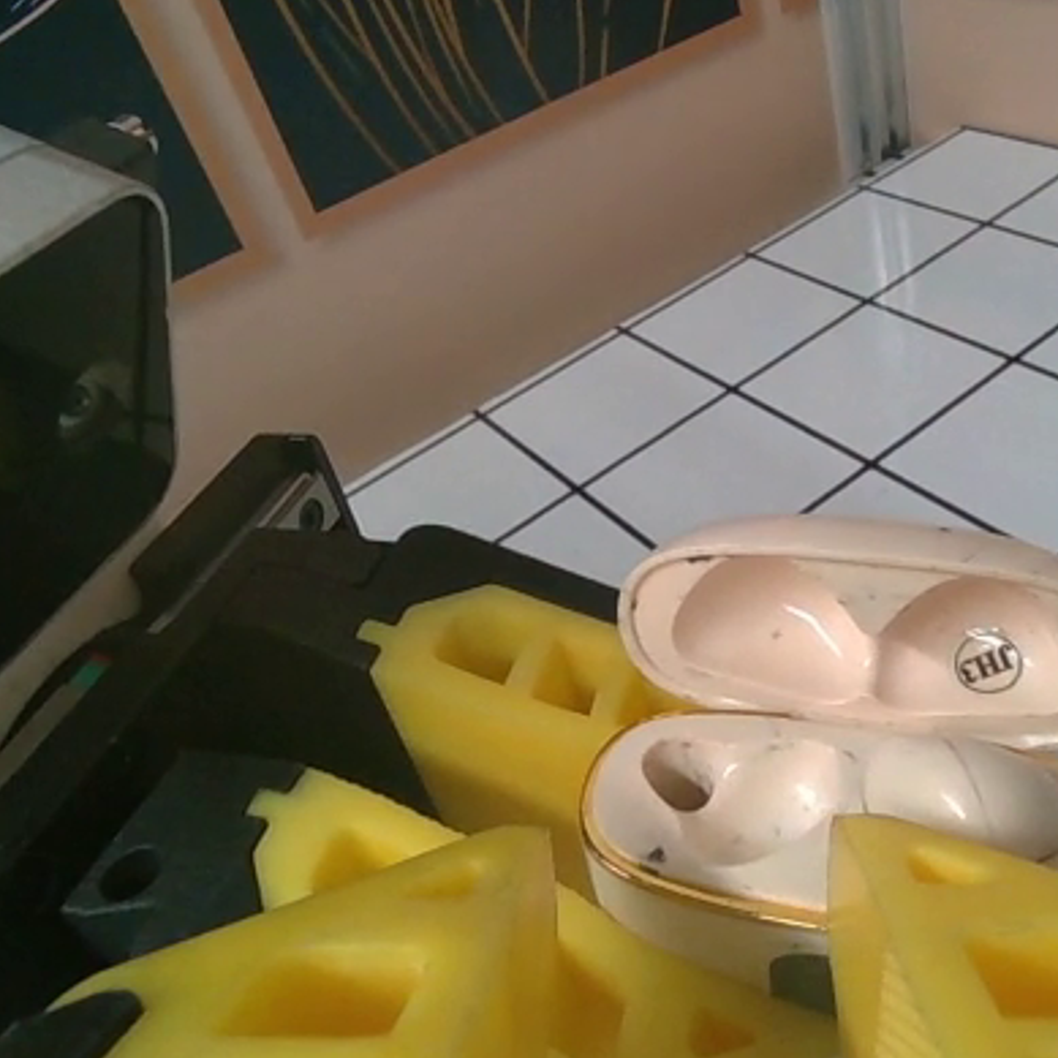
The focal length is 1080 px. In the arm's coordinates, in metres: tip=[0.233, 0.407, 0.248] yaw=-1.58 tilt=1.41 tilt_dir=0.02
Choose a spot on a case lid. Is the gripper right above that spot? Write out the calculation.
Case lid: pixel (817, 618)
Going straight down, the gripper lands at: (706, 933)
Gap right in the image ≈ 0.015 m
Gap up in the image ≈ 0.029 m
Image right, in the arm's axes = (cos(yaw), sin(yaw)) = (cos(-1.58), sin(-1.58)) = (-0.009, -1.000)
Image up, in the arm's axes = (-sin(yaw), cos(yaw)) = (1.000, -0.009)
Move = gap right * image right + gap up * image up = 0.015 * (-0.009, -1.000) + 0.029 * (1.000, -0.009) = (0.029, -0.015) m
Goal = tip + move = (0.233, 0.407) + (0.029, -0.015) = (0.262, 0.392) m
Length of the move = sqrt(0.029^2 + (-0.015)^2) = 0.033 m
Lined up (within 0.02 m)? 0.033 >= 0.02, so no
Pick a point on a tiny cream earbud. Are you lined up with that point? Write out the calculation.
Tiny cream earbud: pixel (975, 790)
Going straight down, the gripper lands at: (706, 933)
Gap right in the image ≈ 0.027 m
Gap up in the image ≈ 0.008 m
Image right, in the arm's axes = (cos(yaw), sin(yaw)) = (cos(-1.58), sin(-1.58)) = (-0.009, -1.000)
Image up, in the arm's axes = (-sin(yaw), cos(yaw)) = (1.000, -0.009)
Move = gap right * image right + gap up * image up = 0.027 * (-0.009, -1.000) + 0.008 * (1.000, -0.009) = (0.008, -0.027) m
Goal = tip + move = (0.233, 0.407) + (0.008, -0.027) = (0.241, 0.380) m
Length of the move = sqrt(0.008^2 + (-0.027)^2) = 0.028 m
Lined up (within 0.02 m)? 0.028 >= 0.02, so no
